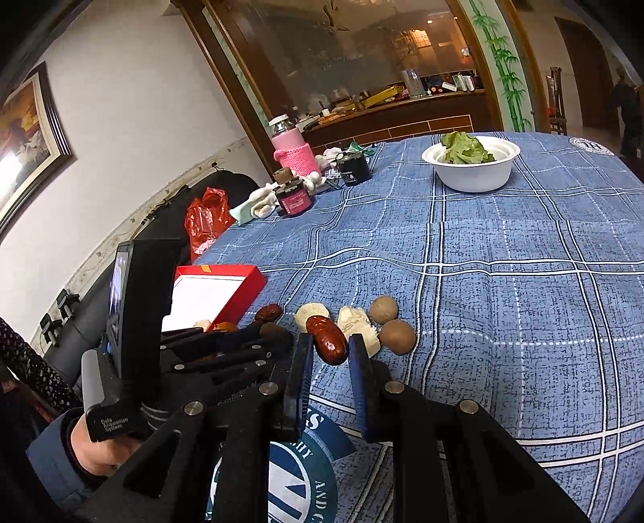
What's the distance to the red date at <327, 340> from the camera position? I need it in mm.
114 millimeters.
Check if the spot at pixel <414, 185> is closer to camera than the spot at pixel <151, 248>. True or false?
False.
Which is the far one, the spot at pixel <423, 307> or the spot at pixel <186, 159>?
The spot at pixel <186, 159>.
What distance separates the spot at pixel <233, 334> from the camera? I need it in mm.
202 millimeters.
